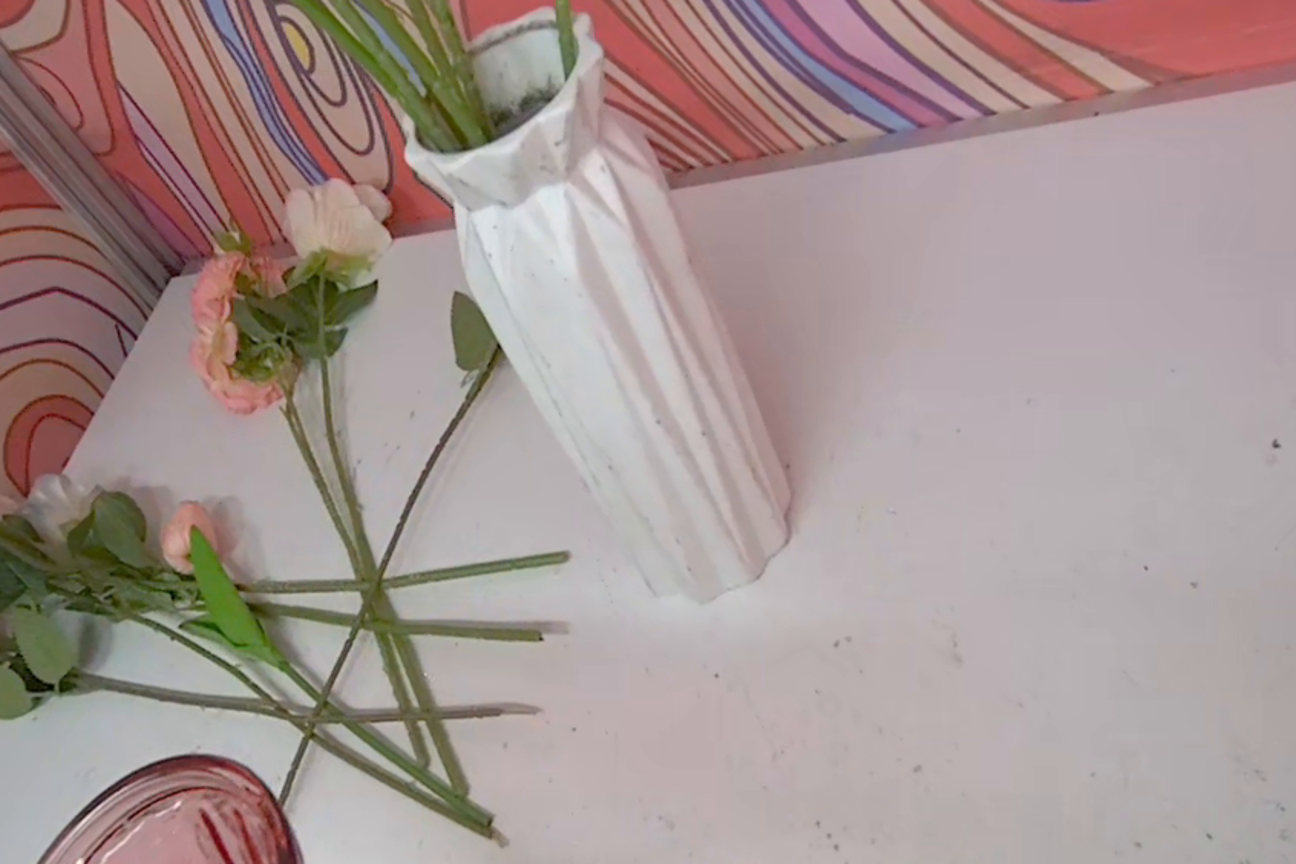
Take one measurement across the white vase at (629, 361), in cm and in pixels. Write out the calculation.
True size ≈ 23.9 cm
Edge pixels: (475, 42), (737, 585)
Size in pixels = √((737 − 475)² + (585 − 42)²) = 603 px
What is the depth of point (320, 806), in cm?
52.8
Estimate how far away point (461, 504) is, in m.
0.596
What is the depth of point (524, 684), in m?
0.510
